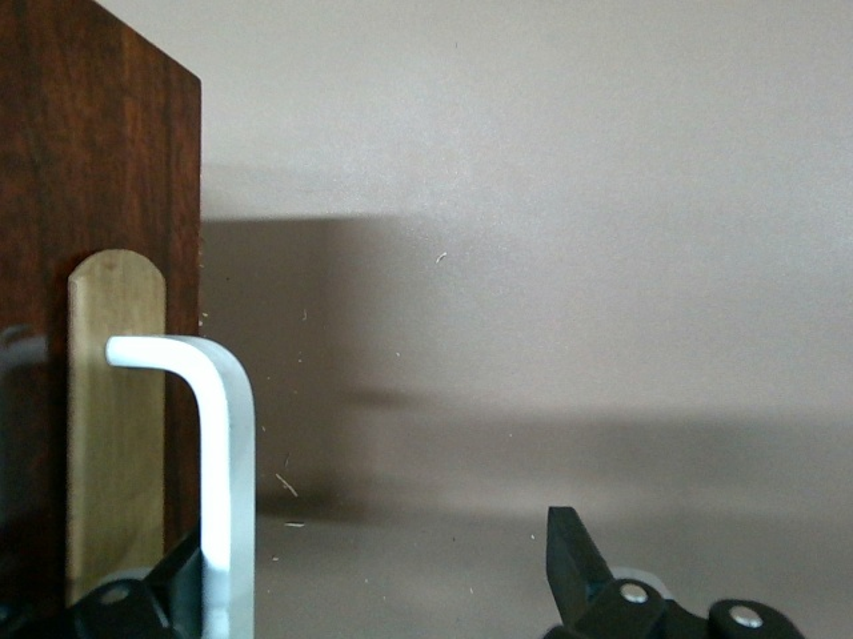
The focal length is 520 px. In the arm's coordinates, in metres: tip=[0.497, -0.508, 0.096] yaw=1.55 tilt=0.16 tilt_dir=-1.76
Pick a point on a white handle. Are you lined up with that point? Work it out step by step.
White handle: pixel (208, 366)
Going straight down, the gripper lands at: (444, 431)
Error right in the image ~ -0.034 m
Error up in the image ~ 0.055 m
Image right, in the arm's axes = (cos(yaw), sin(yaw)) = (cos(1.55), sin(1.55)) = (0.021, 1.000)
Image up, in the arm's axes = (-sin(yaw), cos(yaw)) = (-1.000, 0.021)
Move = error right * image right + error up * image up = -0.034 * (0.021, 1.000) + 0.055 * (-1.000, 0.021) = (-0.056, -0.033) m
New position = tip + move = (0.497, -0.508) + (-0.056, -0.033) = (0.441, -0.541) m
Length of the move = sqrt((-0.056)**2 + (-0.033)**2) = 0.065 m
Lined up (within 0.02 m)? 0.065 >= 0.02, so no
